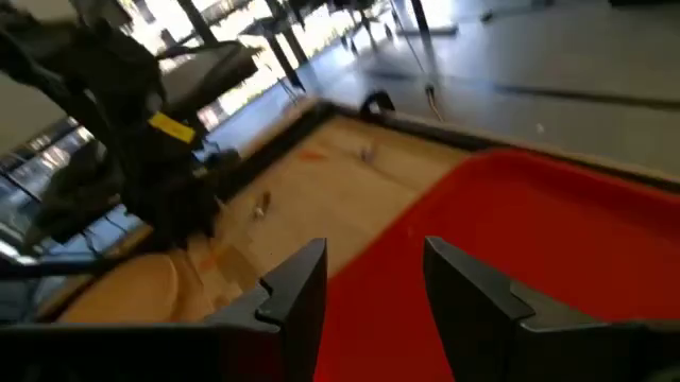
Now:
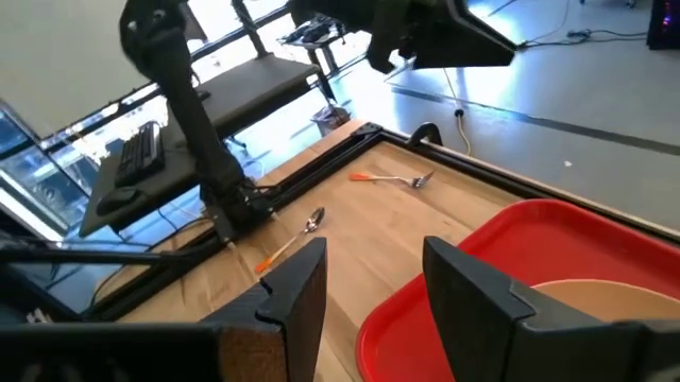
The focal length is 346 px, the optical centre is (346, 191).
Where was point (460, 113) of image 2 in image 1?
[431, 89]
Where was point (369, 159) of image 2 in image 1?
[320, 136]
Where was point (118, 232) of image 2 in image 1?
[64, 242]
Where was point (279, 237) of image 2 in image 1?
[227, 228]
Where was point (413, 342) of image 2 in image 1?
[360, 323]
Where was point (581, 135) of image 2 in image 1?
[551, 99]
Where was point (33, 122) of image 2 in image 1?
out of view
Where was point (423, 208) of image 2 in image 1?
[373, 179]
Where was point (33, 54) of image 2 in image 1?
out of view
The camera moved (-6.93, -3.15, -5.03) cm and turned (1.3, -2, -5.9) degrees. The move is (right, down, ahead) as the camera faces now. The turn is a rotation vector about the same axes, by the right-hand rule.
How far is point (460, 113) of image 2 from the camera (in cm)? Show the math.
In image 1: (431, 89)
Lens distortion: small
With the camera's turn undone = (431, 89) rotated by (-1.3, 2, 5.9) degrees = (453, 106)
Disparity in x = 453 - 460 = -7 px, too small to triangulate
Estimated depth ≈ 253.9 cm
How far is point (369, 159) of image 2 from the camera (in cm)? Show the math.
In image 1: (320, 136)
Lens distortion: small
With the camera's turn undone = (320, 136) rotated by (-1.3, 2, 5.9) degrees = (338, 142)
Disparity in x = 338 - 369 = -31 px
Pixels from centre = 338 - 346 = -8 px
Depth = (focal length × move right - pixels from centre × move ahead) / disparity = (346 × (-6.93) - (-8) × (-5.03)) / (-31) = (-2397.78 - 40.24) / (-31) = -2438.02 / (-31) = 78.6 cm
